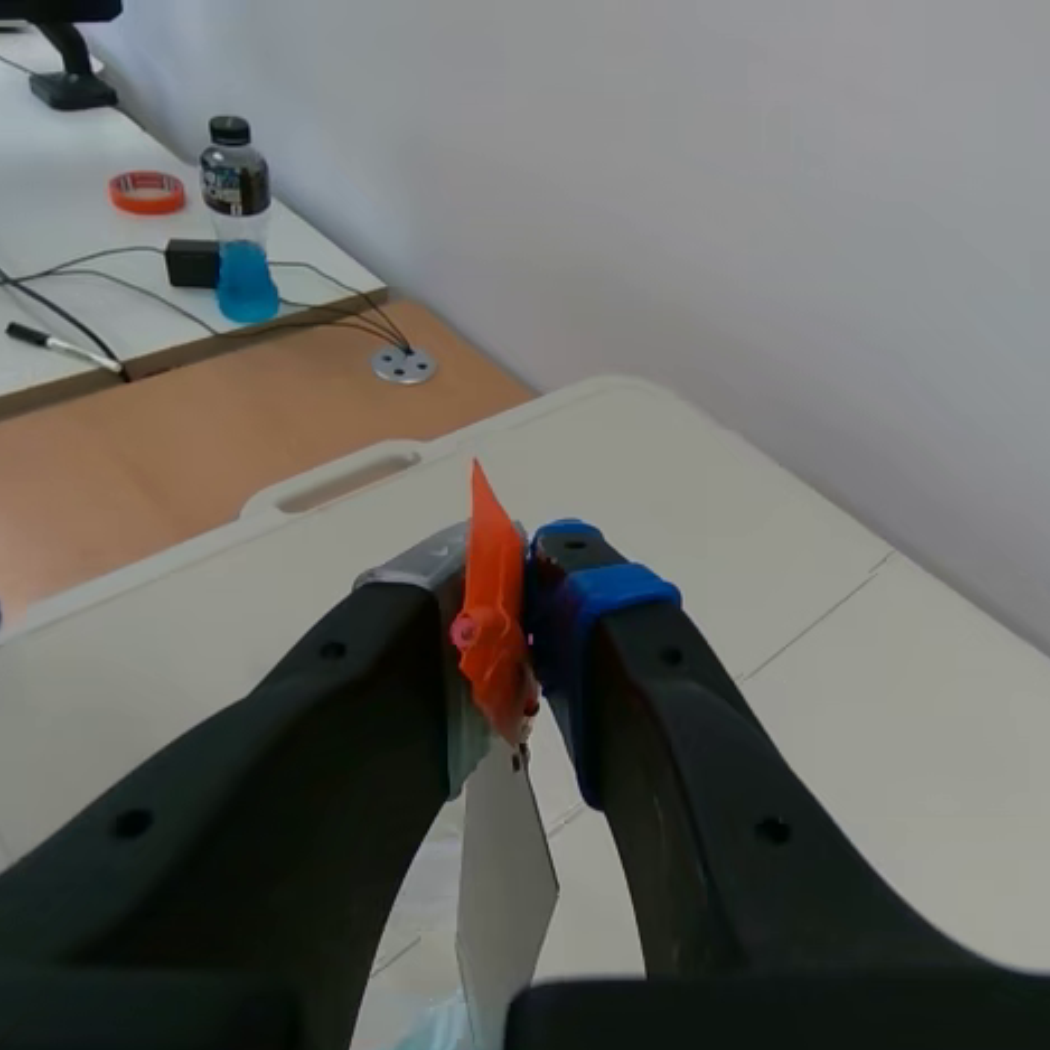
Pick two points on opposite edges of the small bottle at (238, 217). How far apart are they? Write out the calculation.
Real size ≈ 22.2 cm
Edges: (230, 118), (247, 321)
Size in pixels = √((247 − 230)² + (321 − 118)²) = 204 px
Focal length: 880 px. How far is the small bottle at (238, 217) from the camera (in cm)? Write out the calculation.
Depth = focal length × real size ÷ size in pixels = 880 × 22.2 ÷ 204 = 95.8 cm
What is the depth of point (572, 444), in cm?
63.7
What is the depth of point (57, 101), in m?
1.31
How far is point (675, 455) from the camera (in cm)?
65.0
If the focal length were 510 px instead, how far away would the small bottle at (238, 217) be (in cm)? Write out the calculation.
Depth = focal length × real size ÷ size in pixels = 510 × 22.2 ÷ 204 = 55.5 cm
